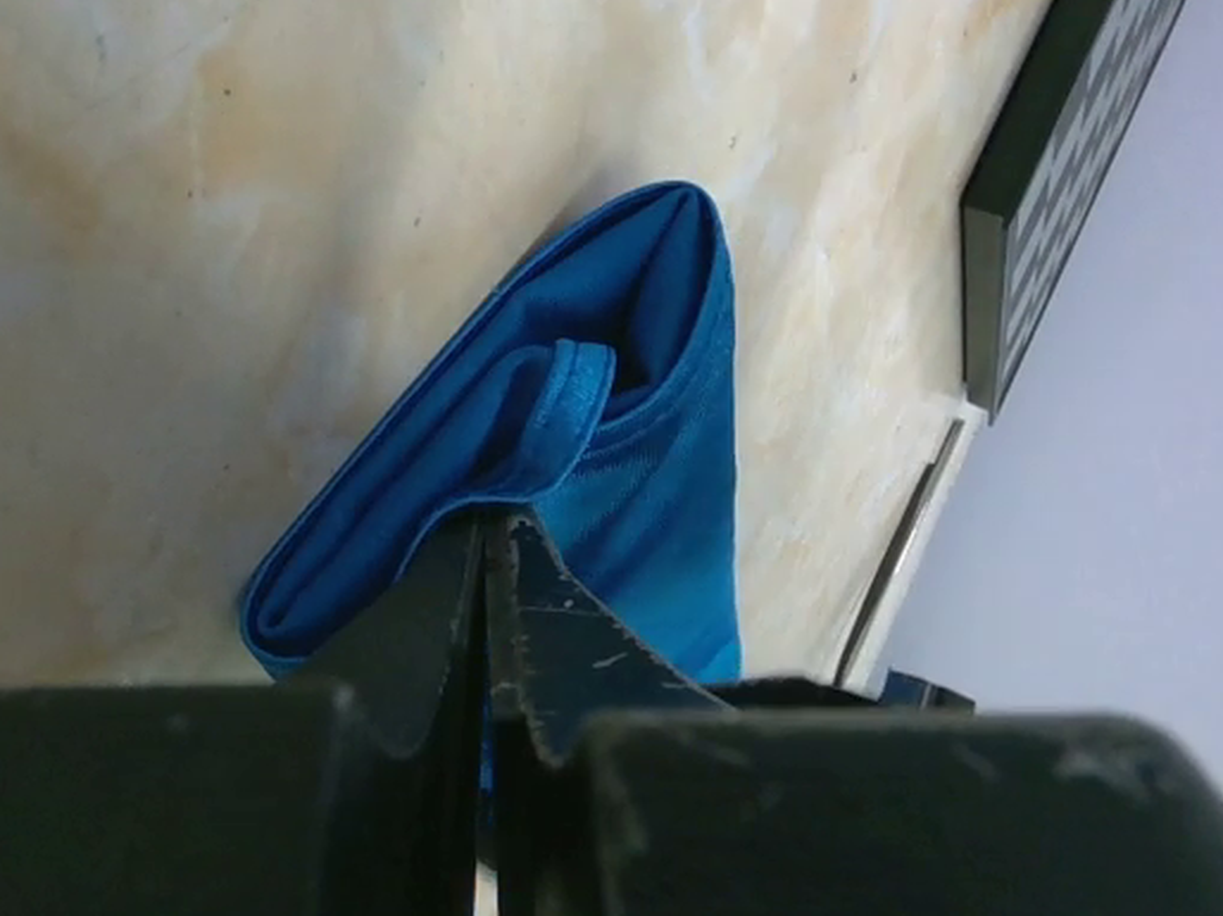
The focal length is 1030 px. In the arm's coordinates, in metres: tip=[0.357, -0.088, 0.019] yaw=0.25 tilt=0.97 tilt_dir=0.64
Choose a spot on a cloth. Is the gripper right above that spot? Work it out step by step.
Cloth: at (562, 412)
Where the gripper would land: (444, 492)
Offset right in the picture ≈ 0.007 m
Offset up in the picture ≈ 0.017 m
Picture right, in the arm's axes = (cos(yaw), sin(yaw)) = (cos(0.25), sin(0.25)) = (0.969, 0.247)
Picture up, in the arm's axes = (-sin(yaw), cos(yaw)) = (-0.247, 0.969)
Move = offset right · picture right + offset up · picture up = 0.007 · (0.969, 0.247) + 0.017 · (-0.247, 0.969) = (0.003, 0.018) m
Goal = tip + move = (0.357, -0.088) + (0.003, 0.018) = (0.360, -0.070) m
Distance to move = √(0.003² + 0.018²) = 0.018 m
Lined up (within 0.02 m)? 0.018 < 0.02, so yes
